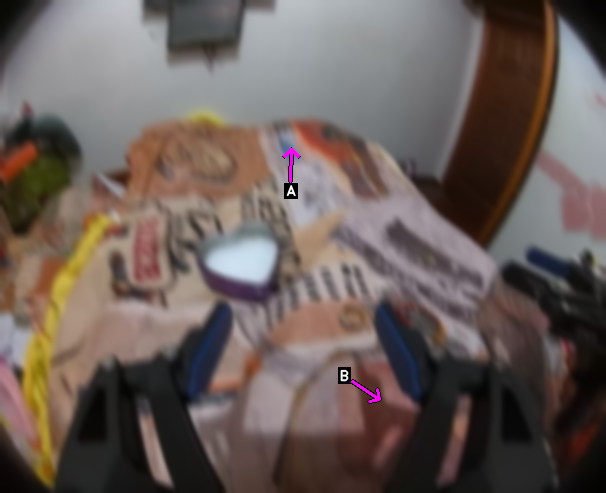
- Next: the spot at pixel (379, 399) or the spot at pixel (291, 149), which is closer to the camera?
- The spot at pixel (379, 399)
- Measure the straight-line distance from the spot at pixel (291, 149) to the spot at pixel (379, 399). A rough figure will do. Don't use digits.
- Seventy centimetres
